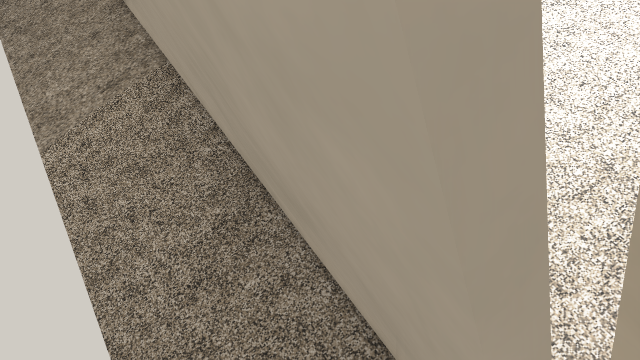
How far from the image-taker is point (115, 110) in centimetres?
271.7

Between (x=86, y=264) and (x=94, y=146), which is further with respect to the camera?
(x=94, y=146)

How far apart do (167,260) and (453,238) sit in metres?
1.798

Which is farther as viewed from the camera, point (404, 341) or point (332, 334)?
point (332, 334)

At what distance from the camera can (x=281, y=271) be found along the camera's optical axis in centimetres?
189.3

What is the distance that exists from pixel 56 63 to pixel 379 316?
102.21 inches

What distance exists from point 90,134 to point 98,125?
56 mm

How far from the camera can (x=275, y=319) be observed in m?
1.792

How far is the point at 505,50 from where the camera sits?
1.016 ft

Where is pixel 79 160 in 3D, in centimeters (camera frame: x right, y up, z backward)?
(-104.0, 8.4, -256.9)

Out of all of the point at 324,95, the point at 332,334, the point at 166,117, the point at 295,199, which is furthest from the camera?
the point at 166,117

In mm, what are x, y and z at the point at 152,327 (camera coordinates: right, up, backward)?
(-539, -475, -1912)

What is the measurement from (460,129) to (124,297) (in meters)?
1.899

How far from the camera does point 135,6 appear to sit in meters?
2.460

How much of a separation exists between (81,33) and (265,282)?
2.115 meters

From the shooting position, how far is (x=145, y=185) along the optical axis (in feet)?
7.679

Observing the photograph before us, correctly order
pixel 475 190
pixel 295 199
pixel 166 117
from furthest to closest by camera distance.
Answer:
1. pixel 166 117
2. pixel 295 199
3. pixel 475 190

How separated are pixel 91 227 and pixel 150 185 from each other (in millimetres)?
272

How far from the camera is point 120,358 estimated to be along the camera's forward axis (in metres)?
1.876

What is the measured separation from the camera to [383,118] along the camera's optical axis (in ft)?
1.216

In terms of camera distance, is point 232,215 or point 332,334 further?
point 232,215

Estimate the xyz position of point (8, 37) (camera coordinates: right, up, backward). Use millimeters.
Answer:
(-1839, 841, -3509)

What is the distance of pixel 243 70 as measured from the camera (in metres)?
0.792
